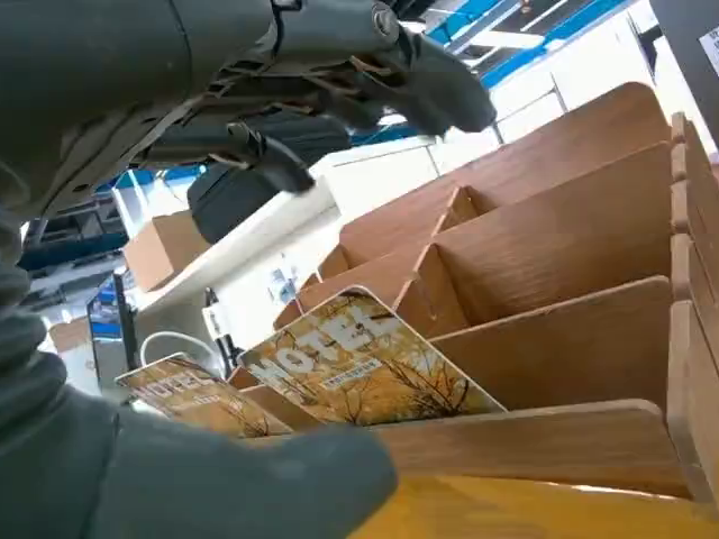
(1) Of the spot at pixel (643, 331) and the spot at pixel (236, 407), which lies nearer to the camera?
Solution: The spot at pixel (643, 331) is the nearer one.
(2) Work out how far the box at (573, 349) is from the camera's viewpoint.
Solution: 0.131 metres from the camera.
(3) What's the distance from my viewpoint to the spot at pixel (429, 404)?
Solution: Around 0.128 metres.
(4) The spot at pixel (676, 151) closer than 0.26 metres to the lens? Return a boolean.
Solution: true
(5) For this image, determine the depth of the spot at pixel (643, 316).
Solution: 0.119 metres.
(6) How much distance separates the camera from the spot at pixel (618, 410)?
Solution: That's 0.086 metres.
